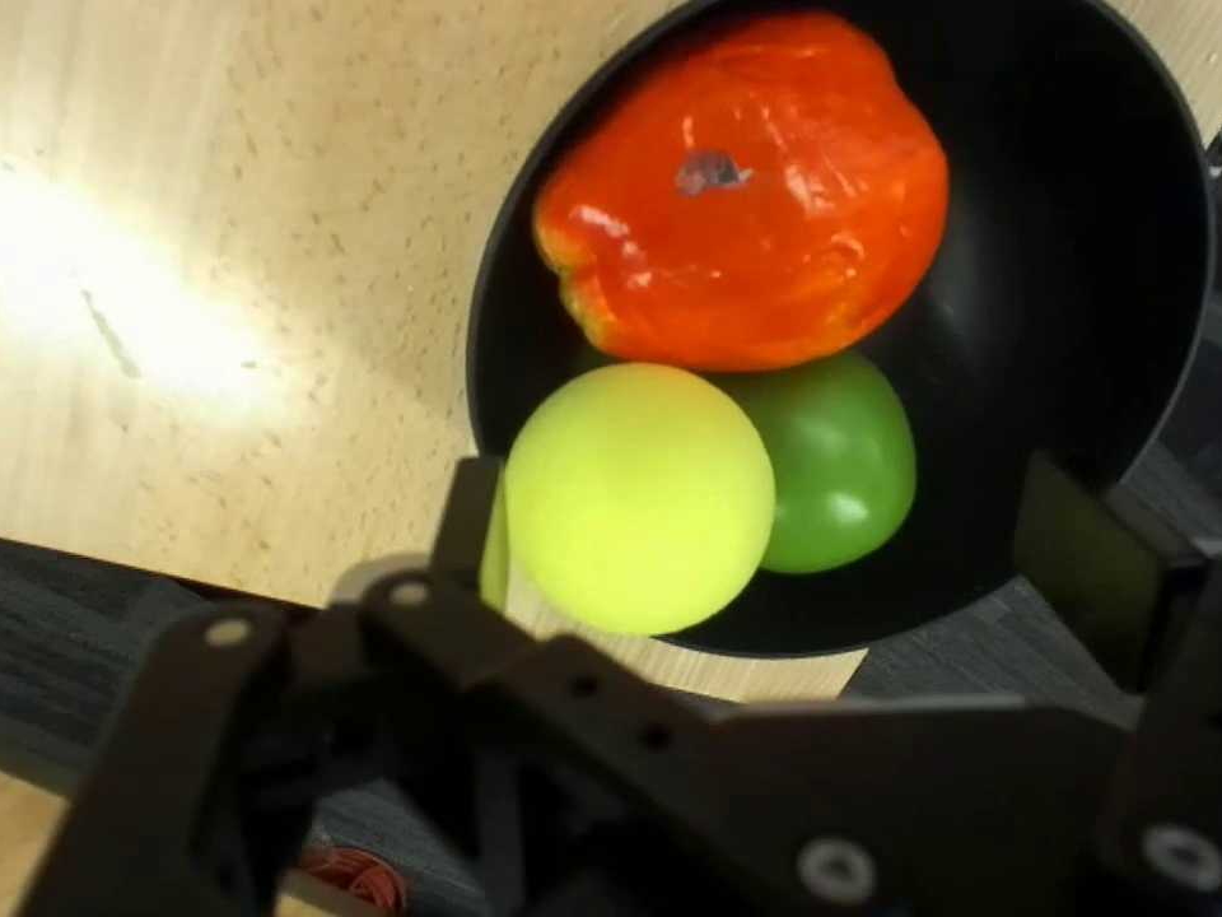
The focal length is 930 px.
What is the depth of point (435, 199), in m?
0.242
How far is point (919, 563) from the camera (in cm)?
26.4
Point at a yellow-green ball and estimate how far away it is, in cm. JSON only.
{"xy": [635, 475], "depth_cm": 18.5}
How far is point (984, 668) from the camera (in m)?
1.613
